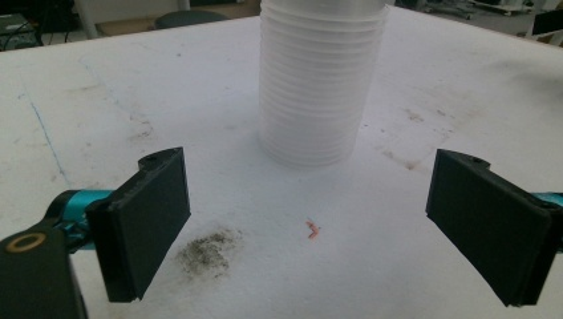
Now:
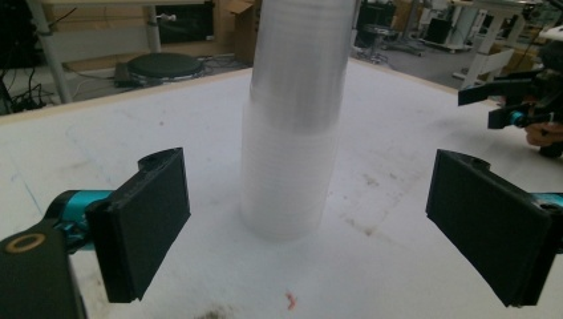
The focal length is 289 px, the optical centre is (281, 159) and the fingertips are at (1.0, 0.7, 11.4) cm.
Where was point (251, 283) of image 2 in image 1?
[266, 209]
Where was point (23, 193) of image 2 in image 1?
[28, 109]
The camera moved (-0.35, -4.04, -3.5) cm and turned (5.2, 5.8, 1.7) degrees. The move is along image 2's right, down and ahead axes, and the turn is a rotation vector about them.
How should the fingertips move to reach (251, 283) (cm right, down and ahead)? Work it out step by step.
Same point in image 1: (266, 209)
Lens distortion: small
With the camera's turn undone = (266, 209) rotated by (-5.2, -5.8, -1.7) degrees = (238, 238)
Shift in y = 238 - 283 = -45 px
Pixels from centre = 238 - 159 = 79 px
Depth = (focal length × move down - pixels from centre × move ahead) / shift = (289 × (-4.04) - 79 × (-3.5)) / (-45) = (-1167.56 - (-276.5)) / (-45) = -891.06 / (-45) = 19.8 cm
Right of the camera = (x - centre x) × depth / focal length = (251 - 281) × 19.8 / 289 = -2.1 cm
Down from the camera = (y - centre y) × depth / focal length = (283 - 159) × 19.8 / 289 = 8.5 cm
Offset = (right, down, depth) - fingertips = (-2.1, 8.5, 19.8) - (1.0, 0.7, 11.4) = (-3.1, 7.8, 8.4) cm
Would the fingertips close on that exact spot? no
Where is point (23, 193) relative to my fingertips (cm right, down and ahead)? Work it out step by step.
Same point in image 1: (28, 109)
Lens distortion: small
With the camera's turn undone = (28, 109) rotated by (-5.2, -5.8, -1.7) degrees = (-27, 141)
Shift in y = 141 - 193 = -52 px
Pixels from centre = 141 - 159 = -18 px
Depth = (focal length × move down - pixels from centre × move ahead) / shift = (289 × (-4.04) - (-18) × (-3.5)) / (-52) = (-1167.56 - 63) / (-52) = -1230.56 / (-52) = 23.7 cm
Right of the camera ≈ -21.4 cm
Down from the camera ≈ 2.8 cm
Offset = (right, down, depth) - fingertips = (-21.4, 2.8, 23.7) - (1.0, 0.7, 11.4) = (-22.4, 2.1, 12.3) cm
Would the fingertips close on that exact spot? no
